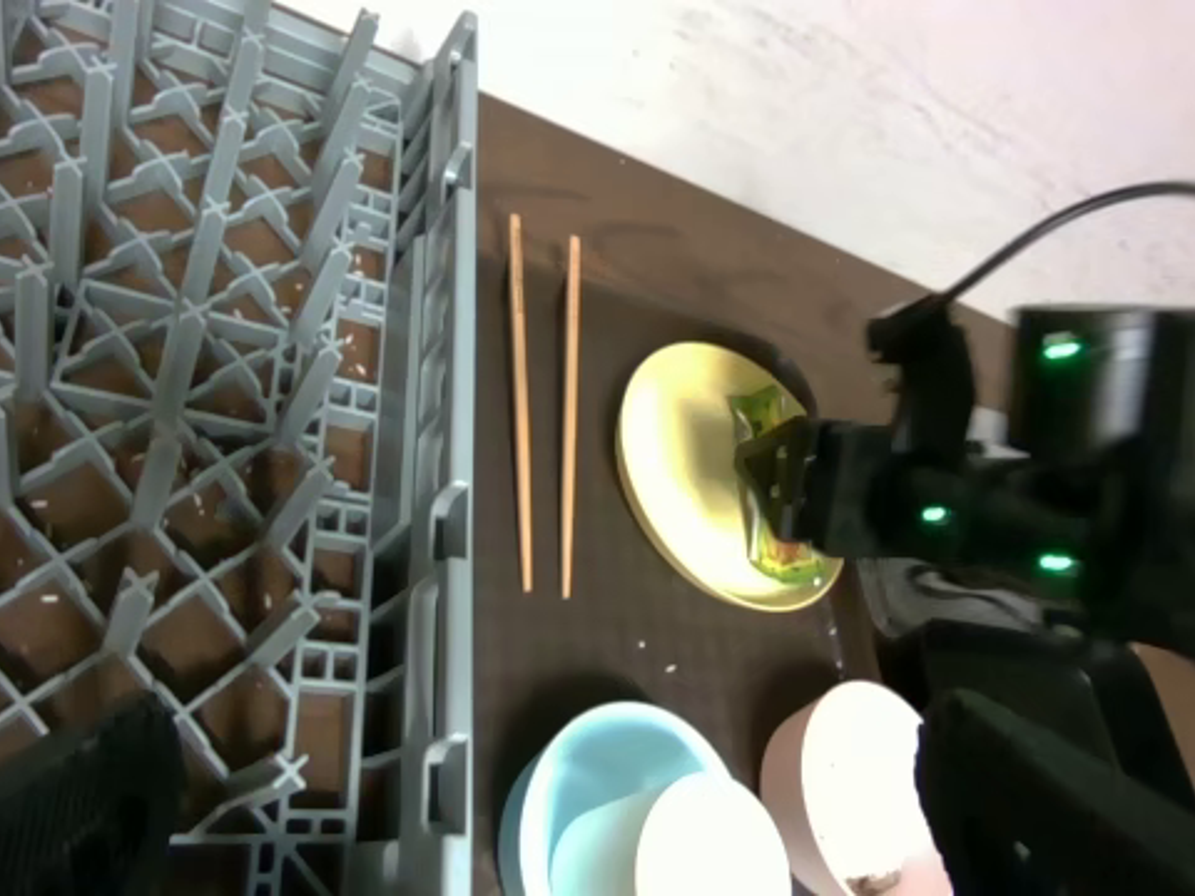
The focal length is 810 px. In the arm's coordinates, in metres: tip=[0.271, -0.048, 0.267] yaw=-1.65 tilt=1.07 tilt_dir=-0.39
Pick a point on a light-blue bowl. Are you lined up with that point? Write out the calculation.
Light-blue bowl: pixel (628, 747)
Going straight down, the gripper lands at: (179, 858)
Error right in the image ≈ 0.184 m
Error up in the image ≈ 0.054 m
Image right, in the arm's axes = (cos(yaw), sin(yaw)) = (cos(-1.65), sin(-1.65)) = (-0.079, -0.997)
Image up, in the arm's axes = (-sin(yaw), cos(yaw)) = (0.997, -0.079)
Move = error right × image right + error up × image up = 0.184 × (-0.079, -0.997) + 0.054 × (0.997, -0.079) = (0.039, -0.188) m
Target = tip + move = (0.271, -0.048) + (0.039, -0.188) = (0.310, -0.236) m
Distance to move = √(0.039² + (-0.188)²) = 0.192 m
Lined up (within 0.02 m)? 0.192 ≥ 0.02, so no
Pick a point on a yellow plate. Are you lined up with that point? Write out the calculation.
Yellow plate: pixel (673, 431)
Going straight down, the gripper lands at: (179, 858)
Error right in the image ≈ 0.244 m
Error up in the image ≈ 0.256 m
Image right, in the arm's axes = (cos(yaw), sin(yaw)) = (cos(-1.65), sin(-1.65)) = (-0.079, -0.997)
Image up, in the arm's axes = (-sin(yaw), cos(yaw)) = (0.997, -0.079)
Move = error right × image right + error up × image up = 0.244 × (-0.079, -0.997) + 0.256 × (0.997, -0.079) = (0.236, -0.263) m
Target = tip + move = (0.271, -0.048) + (0.236, -0.263) = (0.507, -0.311) m
Distance to move = √(0.236² + (-0.263)²) = 0.353 m
Lined up (within 0.02 m)? 0.353 ≥ 0.02, so no
